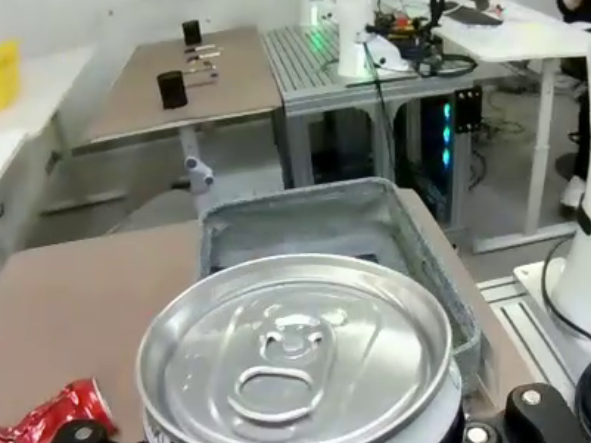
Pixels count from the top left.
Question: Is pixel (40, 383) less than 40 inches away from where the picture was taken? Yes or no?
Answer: yes

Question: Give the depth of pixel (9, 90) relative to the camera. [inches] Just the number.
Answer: 67.5

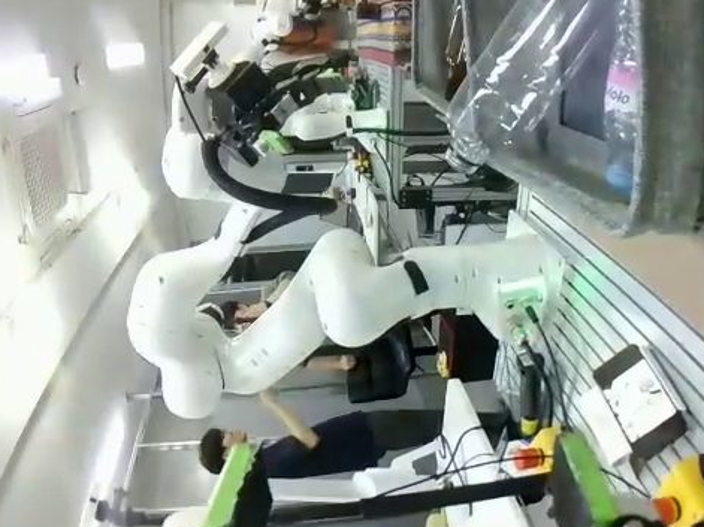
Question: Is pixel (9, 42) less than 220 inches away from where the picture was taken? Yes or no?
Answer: yes

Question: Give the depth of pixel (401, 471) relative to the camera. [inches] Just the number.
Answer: 46.4

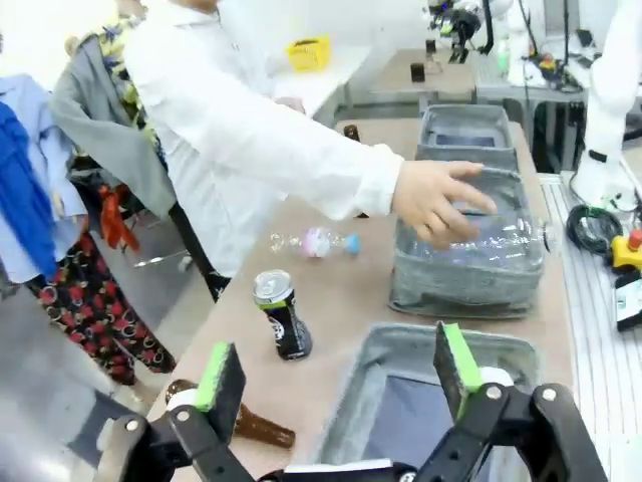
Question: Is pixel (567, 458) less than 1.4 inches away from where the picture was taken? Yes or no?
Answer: no

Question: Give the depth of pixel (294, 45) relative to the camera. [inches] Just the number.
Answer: 83.2

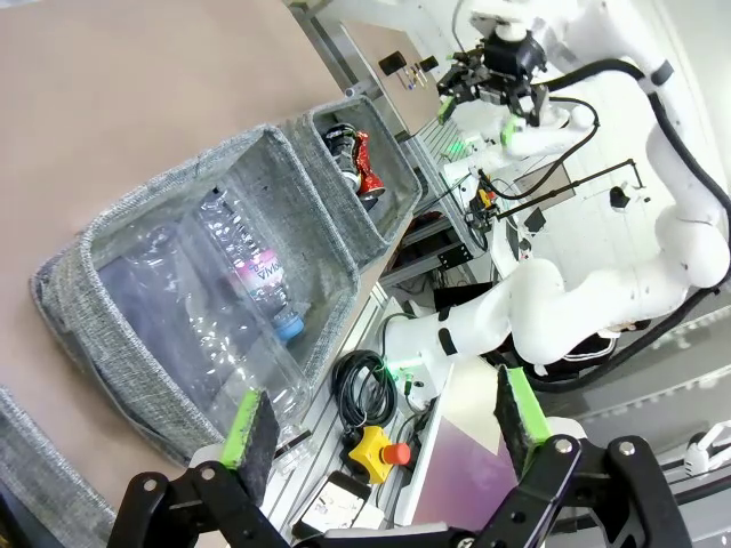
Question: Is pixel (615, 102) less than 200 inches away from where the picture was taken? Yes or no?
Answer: yes

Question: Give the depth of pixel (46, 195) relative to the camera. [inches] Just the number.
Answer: 11.1

